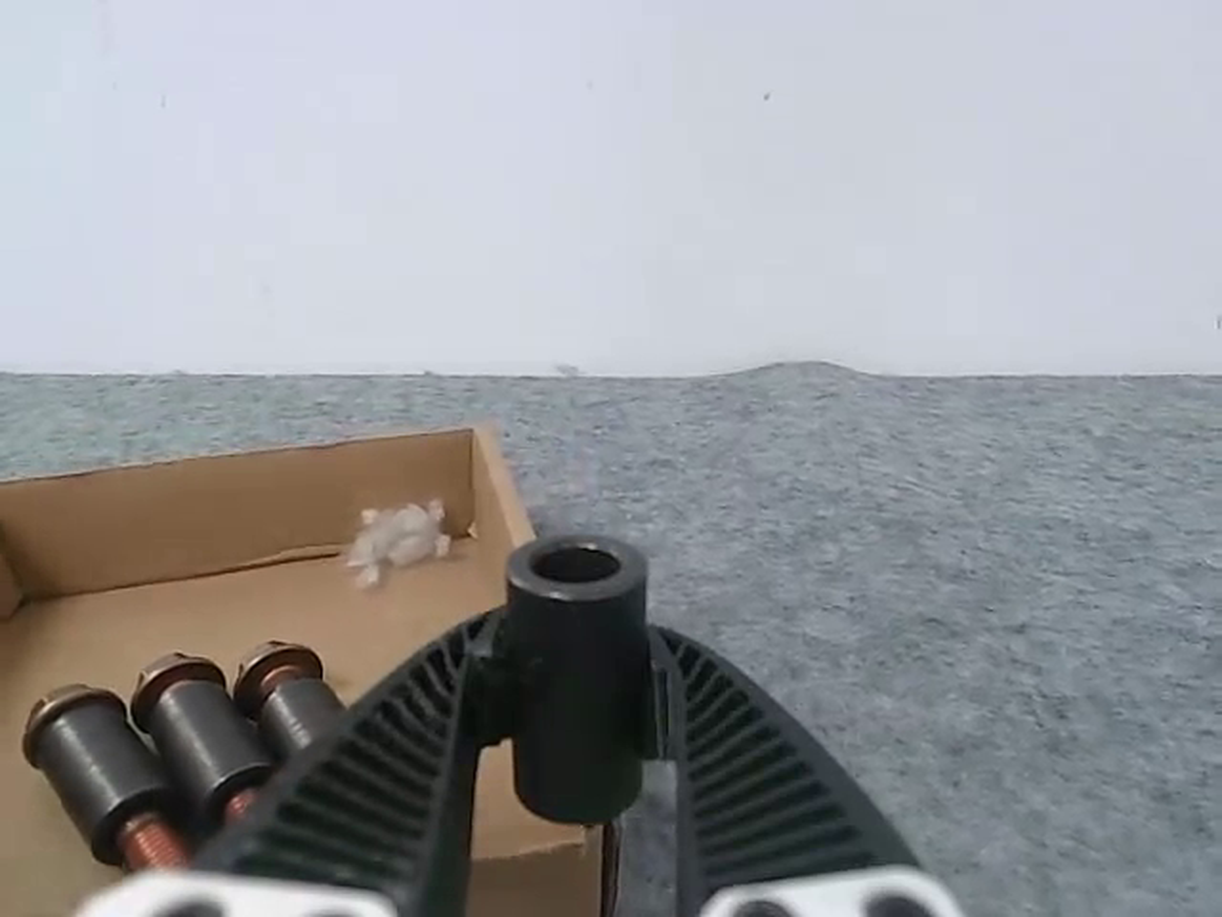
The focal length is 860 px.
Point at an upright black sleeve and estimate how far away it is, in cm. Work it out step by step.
Pixel: (577, 612)
Edge pixels: (576, 535), (576, 822)
Span in the image = 822 - 535 = 287 px
True span ≈ 4.0 cm
Distance = focal length * true span / span in the image = 860 * 4.0 / 287 = 12.0 cm
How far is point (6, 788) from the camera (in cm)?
19.2
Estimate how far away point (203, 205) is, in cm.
40.4
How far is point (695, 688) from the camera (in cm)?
11.0
